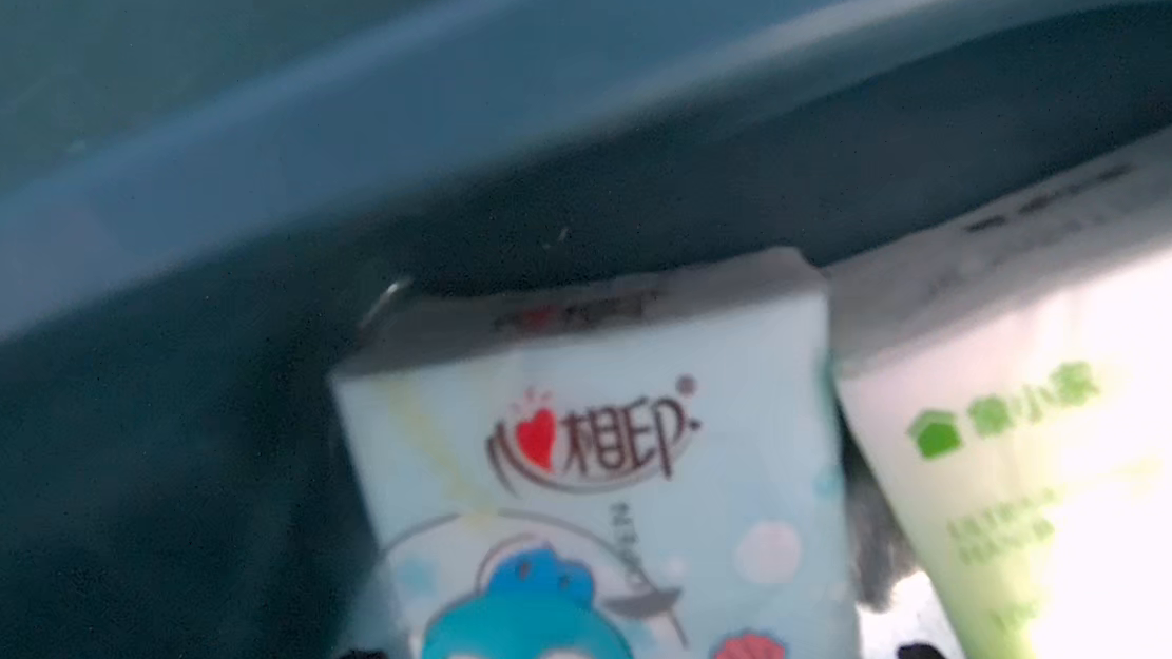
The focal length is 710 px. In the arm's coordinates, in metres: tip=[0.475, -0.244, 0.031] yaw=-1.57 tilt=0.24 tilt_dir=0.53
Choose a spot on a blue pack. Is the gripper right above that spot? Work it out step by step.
Blue pack: at (598, 500)
Spot straight below the gripper: (645, 653)
Offset right in the image ≈ -0.005 m
Offset up in the image ≈ 0.025 m
Image right, in the arm's axes = (cos(yaw), sin(yaw)) = (cos(-1.57), sin(-1.57)) = (0.001, -1.000)
Image up, in the arm's axes = (-sin(yaw), cos(yaw)) = (1.000, 0.001)
Move = offset right × image right + offset up × image up = -0.005 × (0.001, -1.000) + 0.025 × (1.000, 0.001) = (0.025, 0.005) m
New position = tip + move = (0.475, -0.244) + (0.025, 0.005) = (0.500, -0.239) m
Distance to move = √(0.025² + 0.005²) = 0.025 m
Lined up (within 0.02 m)? 0.025 ≥ 0.02, so no
